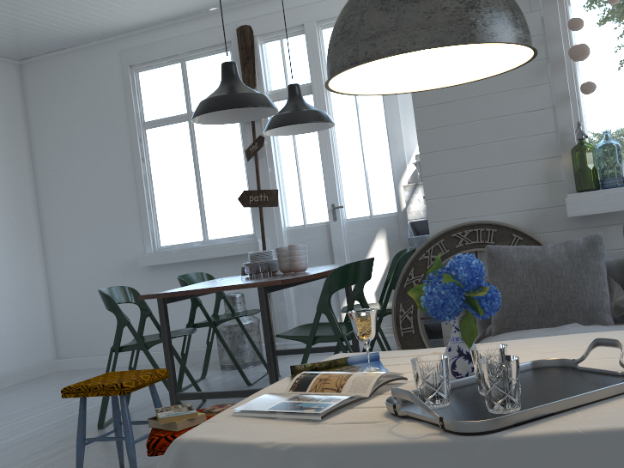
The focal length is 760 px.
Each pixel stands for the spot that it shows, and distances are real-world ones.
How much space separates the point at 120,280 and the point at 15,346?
133 centimetres

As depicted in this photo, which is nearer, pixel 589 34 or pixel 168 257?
pixel 589 34

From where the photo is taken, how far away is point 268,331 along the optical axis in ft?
16.0

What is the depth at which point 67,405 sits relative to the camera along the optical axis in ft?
21.8

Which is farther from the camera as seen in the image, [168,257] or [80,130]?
[80,130]

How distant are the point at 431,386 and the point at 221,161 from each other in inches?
259

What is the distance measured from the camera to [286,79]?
7.80 metres

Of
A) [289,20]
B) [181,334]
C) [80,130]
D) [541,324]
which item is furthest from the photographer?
[80,130]

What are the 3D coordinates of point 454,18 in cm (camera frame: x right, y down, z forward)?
(35, -53, 187)

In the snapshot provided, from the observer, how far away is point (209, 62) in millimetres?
8163

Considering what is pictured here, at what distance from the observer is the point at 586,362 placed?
2136 mm

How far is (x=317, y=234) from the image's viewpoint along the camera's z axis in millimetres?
7746

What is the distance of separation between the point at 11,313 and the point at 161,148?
2.47m

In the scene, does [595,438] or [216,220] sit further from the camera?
[216,220]

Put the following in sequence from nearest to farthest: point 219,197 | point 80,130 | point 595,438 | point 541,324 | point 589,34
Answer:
point 595,438
point 541,324
point 589,34
point 219,197
point 80,130

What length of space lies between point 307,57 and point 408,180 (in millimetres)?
1655

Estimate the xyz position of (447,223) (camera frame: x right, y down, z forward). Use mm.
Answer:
(860, -65, 4802)

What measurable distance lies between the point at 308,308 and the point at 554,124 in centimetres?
389

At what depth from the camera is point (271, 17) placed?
777cm

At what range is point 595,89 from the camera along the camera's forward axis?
14.2ft

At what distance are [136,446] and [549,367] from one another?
3.39 metres

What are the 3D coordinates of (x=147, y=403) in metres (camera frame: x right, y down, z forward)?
(-1.34, 1.38, 6.26)

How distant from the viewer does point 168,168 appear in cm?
842
